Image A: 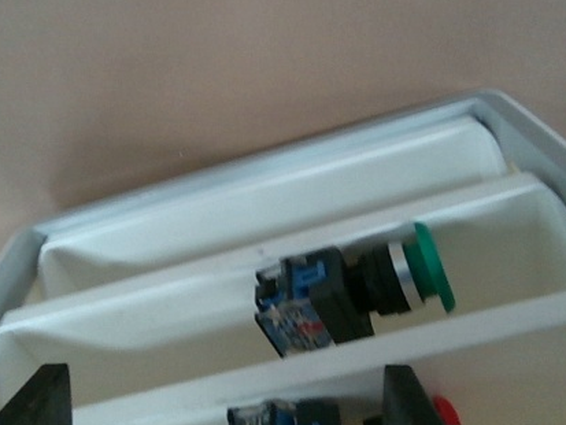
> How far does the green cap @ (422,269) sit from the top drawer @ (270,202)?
0.107 m
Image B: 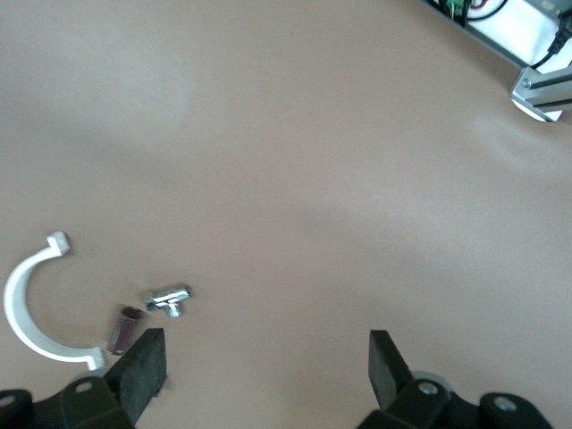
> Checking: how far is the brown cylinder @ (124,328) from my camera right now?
0.470 m
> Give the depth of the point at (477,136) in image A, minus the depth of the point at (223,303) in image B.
-0.228 m
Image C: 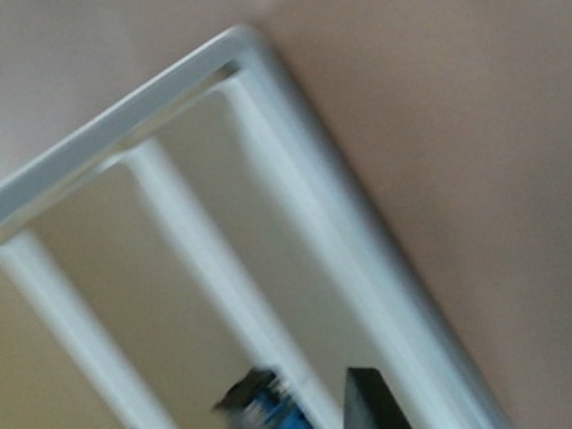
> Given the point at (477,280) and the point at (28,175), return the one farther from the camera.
The point at (477,280)
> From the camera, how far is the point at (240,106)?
0.309 m
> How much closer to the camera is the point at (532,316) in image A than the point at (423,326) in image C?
0.174 m
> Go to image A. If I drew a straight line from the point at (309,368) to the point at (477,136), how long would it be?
0.161 m
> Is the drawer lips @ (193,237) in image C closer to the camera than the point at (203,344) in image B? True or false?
True
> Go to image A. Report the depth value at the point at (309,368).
0.175 m
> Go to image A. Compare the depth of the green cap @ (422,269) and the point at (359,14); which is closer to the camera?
The green cap @ (422,269)
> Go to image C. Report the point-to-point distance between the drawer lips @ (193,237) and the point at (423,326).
0.136 m
